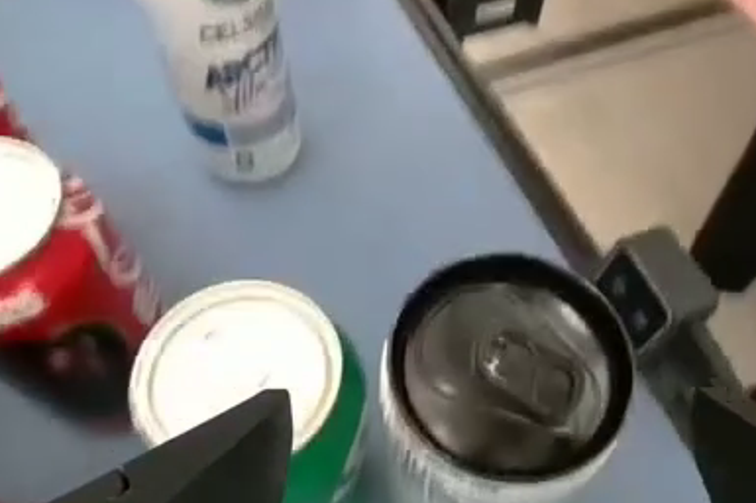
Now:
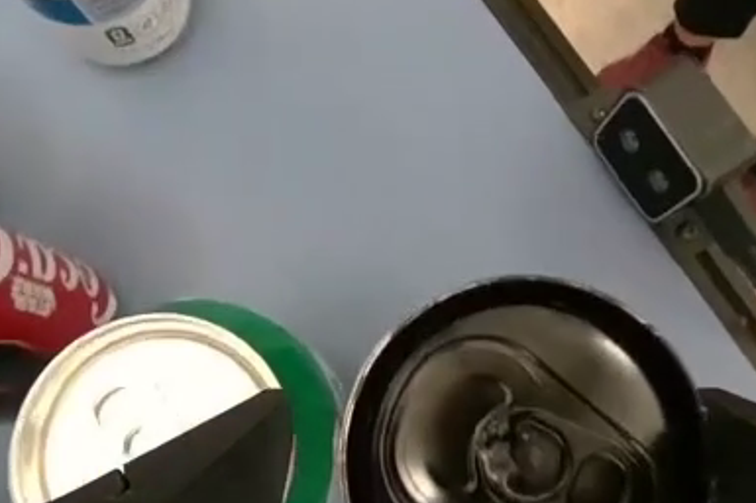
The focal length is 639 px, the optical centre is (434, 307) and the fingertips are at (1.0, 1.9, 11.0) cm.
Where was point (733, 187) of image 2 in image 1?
[698, 328]
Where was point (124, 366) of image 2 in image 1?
[227, 318]
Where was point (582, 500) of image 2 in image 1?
[547, 391]
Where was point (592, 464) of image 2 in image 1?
[556, 372]
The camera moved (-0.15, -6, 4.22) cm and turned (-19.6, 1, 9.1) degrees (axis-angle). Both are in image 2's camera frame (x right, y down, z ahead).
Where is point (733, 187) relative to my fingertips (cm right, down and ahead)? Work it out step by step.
Match in image 1: (698, 328)
Lens distortion: small
With the camera's turn undone = (698, 328) rotated by (19.6, -1, -9.1) degrees = (682, 60)
Disparity in y = 60 - 187 = -127 px
Pixels from centre = 60 - 307 = -247 px
Depth = (focal length * move down - pixels from centre * move ahead) / disparity = (639 * (-6) - (-247) * 4.22) / (-127) = (-3834 - (-1042.34)) / (-127) = -2791.66 / (-127) = 22.0 cm
Right of the camera = (x - centre x) * depth / focal length = (733 - 434) * 22.0 / 639 = 10.3 cm
Down from the camera = (y - centre y) * depth / focal length = (187 - 307) * 22.0 / 639 = -4.1 cm
Offset = (right, down, depth) - fingertips = (10.3, -4.1, 22.0) - (1.0, 1.9, 11.0) = (9.3, -6.0, 11.0) cm
Between the fingers? no
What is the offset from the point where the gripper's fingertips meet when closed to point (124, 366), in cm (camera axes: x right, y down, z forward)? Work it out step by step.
Match in image 1: (227, 318)
Lens distortion: small
With the camera's turn undone = (227, 318) rotated by (19.6, -1, -9.1) degrees = (191, 129)
Disparity in y = 129 - 366 = -237 px
Pixels from centre = 129 - 307 = -178 px
Depth = (focal length * move down - pixels from centre * move ahead) / disparity = (639 * (-6) - (-178) * 4.22) / (-237) = (-3834 - (-751.16)) / (-237) = -3082.84 / (-237) = 13.0 cm
Right of the camera = (x - centre x) * depth / focal length = (124 - 434) * 13.0 / 639 = -6.3 cm
Down from the camera = (y - centre y) * depth / focal length = (366 - 307) * 13.0 / 639 = 1.2 cm
Offset = (right, down, depth) - fingertips = (-6.3, 1.2, 13.0) - (1.0, 1.9, 11.0) = (-7.3, -0.7, 2.0) cm
Between the fingers? no
